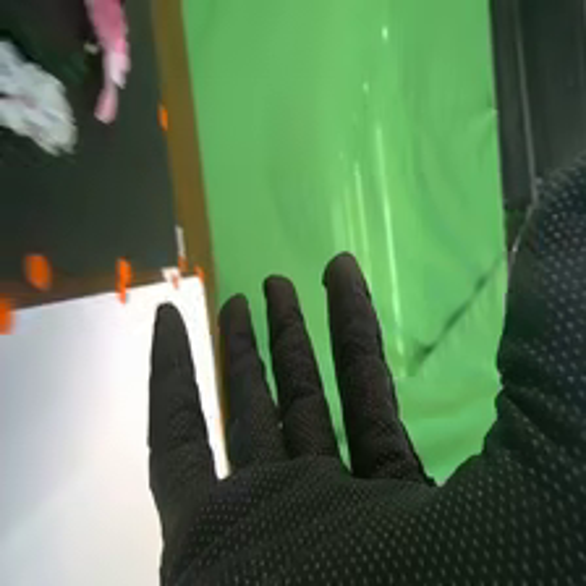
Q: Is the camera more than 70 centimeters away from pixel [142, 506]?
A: no
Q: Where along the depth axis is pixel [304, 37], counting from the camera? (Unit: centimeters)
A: The distance between the lens and pixel [304, 37] is 121.6 centimeters.
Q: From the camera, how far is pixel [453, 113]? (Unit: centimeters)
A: In this image, the depth of pixel [453, 113] is roughly 134.8 centimeters.
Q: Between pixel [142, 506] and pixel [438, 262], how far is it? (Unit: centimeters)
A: Measured point to point, pixel [438, 262] and pixel [142, 506] are 140.5 centimeters apart.
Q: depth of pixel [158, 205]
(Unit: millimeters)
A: The range from the camera to pixel [158, 205] is 361 millimeters.
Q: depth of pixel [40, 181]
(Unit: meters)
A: From where the picture was taken, pixel [40, 181] is about 0.200 meters away.
